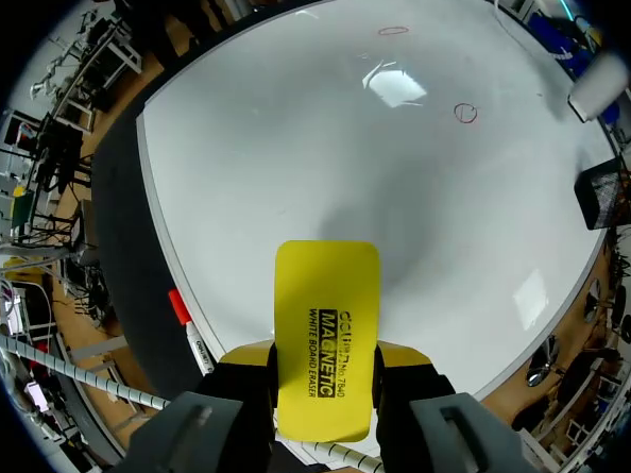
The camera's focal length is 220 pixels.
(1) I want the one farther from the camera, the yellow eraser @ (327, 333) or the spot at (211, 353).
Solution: the spot at (211, 353)
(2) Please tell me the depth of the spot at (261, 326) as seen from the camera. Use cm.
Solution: 18.0 centimeters
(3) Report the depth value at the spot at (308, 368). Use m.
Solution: 0.084 meters
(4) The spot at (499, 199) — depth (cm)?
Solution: 16.1 centimeters
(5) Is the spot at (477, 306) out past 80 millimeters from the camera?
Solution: yes
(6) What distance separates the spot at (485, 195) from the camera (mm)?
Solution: 163 millimeters
